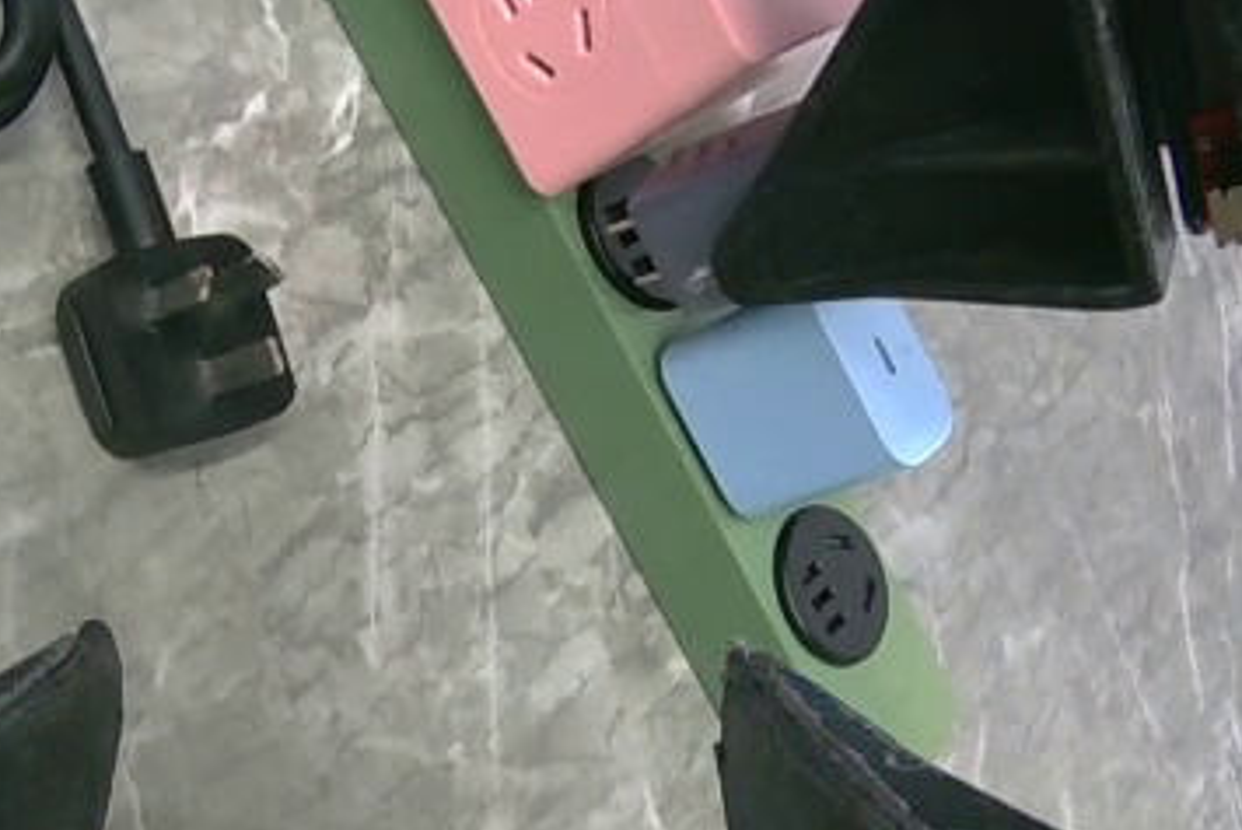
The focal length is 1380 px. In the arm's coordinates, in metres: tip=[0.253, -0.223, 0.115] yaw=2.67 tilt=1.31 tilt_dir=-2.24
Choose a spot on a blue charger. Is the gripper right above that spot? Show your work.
Blue charger: at (813, 397)
Spot straight below the gripper: (72, 791)
Gap right in the picture ~ 0.113 m
Gap up in the picture ~ 0.079 m
Picture right, in the arm's axes = (cos(yaw), sin(yaw)) = (cos(2.67), sin(2.67)) = (-0.891, 0.454)
Picture up, in the arm's axes = (-sin(yaw), cos(yaw)) = (-0.454, -0.891)
Move = gap right * picture right + gap up * picture up = 0.113 * (-0.891, 0.454) + 0.079 * (-0.454, -0.891) = (-0.137, -0.019) m
New position = tip + move = (0.253, -0.223) + (-0.137, -0.019) = (0.116, -0.242) m
Distance to move = sqrt((-0.137)**2 + (-0.019)**2) = 0.138 m
Lined up (within 0.02 m)? 0.138 >= 0.02, so no
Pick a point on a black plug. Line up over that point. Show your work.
Black plug: at (169, 327)
Spot straight below the gripper: (72, 791)
Gap right in the picture ~ -0.001 m
Gap up in the picture ~ 0.077 m
Picture right, in the arm's axes = (cos(yaw), sin(yaw)) = (cos(2.67), sin(2.67)) = (-0.891, 0.454)
Picture up, in the arm's axes = (-sin(yaw), cos(yaw)) = (-0.454, -0.891)
Move = gap right * picture right + gap up * picture up = -0.001 * (-0.891, 0.454) + 0.077 * (-0.454, -0.891) = (-0.034, -0.069) m
New position = tip + move = (0.253, -0.223) + (-0.034, -0.069) = (0.219, -0.292) m
Distance to move = sqrt((-0.034)**2 + (-0.069)**2) = 0.077 m
Lined up already (within 0.02 m)? 0.077 >= 0.02, so no
